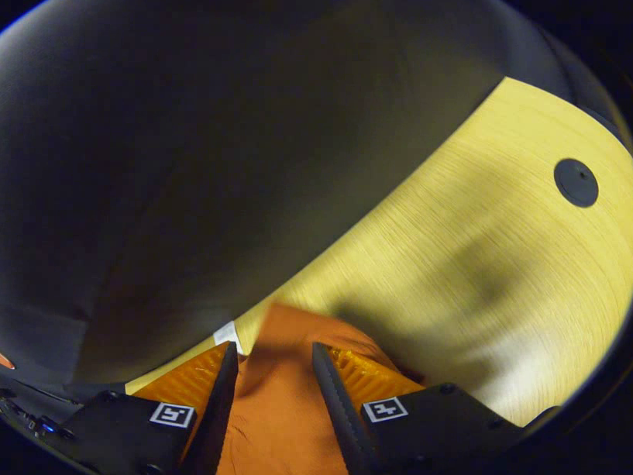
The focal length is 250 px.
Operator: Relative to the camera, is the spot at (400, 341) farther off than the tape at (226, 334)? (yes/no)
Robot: No
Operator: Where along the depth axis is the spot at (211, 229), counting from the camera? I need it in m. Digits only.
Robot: 0.144
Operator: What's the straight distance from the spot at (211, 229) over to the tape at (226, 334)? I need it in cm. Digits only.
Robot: 21.8
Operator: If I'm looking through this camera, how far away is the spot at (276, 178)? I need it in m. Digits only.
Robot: 0.142
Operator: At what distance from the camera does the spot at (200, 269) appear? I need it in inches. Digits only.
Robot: 6.6
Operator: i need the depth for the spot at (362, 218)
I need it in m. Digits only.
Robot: 0.262
